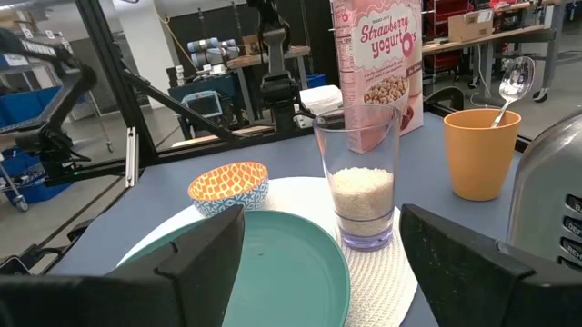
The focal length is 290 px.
sideways offset of the spoon from fingertips:
Right 25.2 cm
Fingers up or down in cam image for the spoon:
Up
the spoon distance along gripper axis:
27.0 cm
